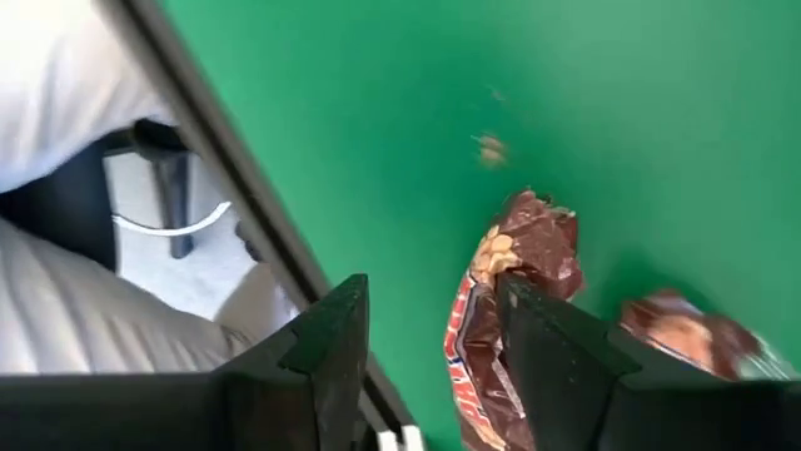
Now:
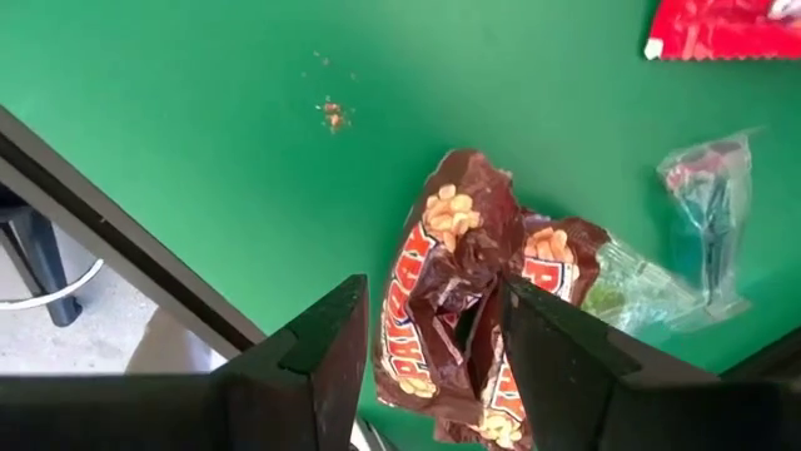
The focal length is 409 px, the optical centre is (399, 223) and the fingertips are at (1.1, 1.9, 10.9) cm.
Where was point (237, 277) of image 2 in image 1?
[343, 263]
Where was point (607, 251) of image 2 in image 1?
[756, 360]
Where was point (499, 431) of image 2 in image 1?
out of view
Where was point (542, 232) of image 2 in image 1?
[678, 319]
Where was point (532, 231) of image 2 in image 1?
[665, 314]
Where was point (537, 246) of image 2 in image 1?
[670, 333]
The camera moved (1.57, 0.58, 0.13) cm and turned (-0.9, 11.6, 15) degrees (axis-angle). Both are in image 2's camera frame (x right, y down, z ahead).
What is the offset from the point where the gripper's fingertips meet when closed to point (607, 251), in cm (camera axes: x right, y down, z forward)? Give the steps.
Same point in image 1: (756, 360)
Lens distortion: small
With the camera's turn undone = (756, 360) rotated by (0.9, -11.6, -15) degrees = (648, 261)
Parallax in x = 648 − 607 = 41 px
Pixels from centre = 648 − 399 = 249 px
Depth = (focal length × move right − pixels from centre × move ahead) / parallax = (409 × 1.57 − 249 × 0.13) / 41 = (642.13 − 32.37) / 41 = 609.76 / 41 = 14.9 cm
Right of the camera = (x − centre x) × depth / focal length = (607 − 399) × 14.9 / 409 = 7.6 cm
Down from the camera = (y − centre y) × depth / focal length = (251 − 223) × 14.9 / 409 = 1.0 cm
From the fingertips = (right, down, depth) − fingertips = (7.6, 1.0, 14.9) − (1.1, 1.9, 10.9) = (6.5, -0.9, 4.0) cm
If I closed now, would that point be between the fingertips? no
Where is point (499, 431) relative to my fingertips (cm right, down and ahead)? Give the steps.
Same point in image 1: out of view, so can't triangulate
Estimated depth ≈ 14.4 cm
Right of the camera = (x − centre x) × depth / focal length = (499 − 399) × 14.4 / 409 = 3.5 cm
Down from the camera = (y − centre y) × depth / focal length = (431 − 223) × 14.4 / 409 = 7.3 cm
From the fingertips = (right, down, depth) − fingertips = (3.5, 7.3, 14.4) − (1.1, 1.9, 10.9) = (2.4, 5.4, 3.5) cm
If I closed now, would that point be between the fingertips? no
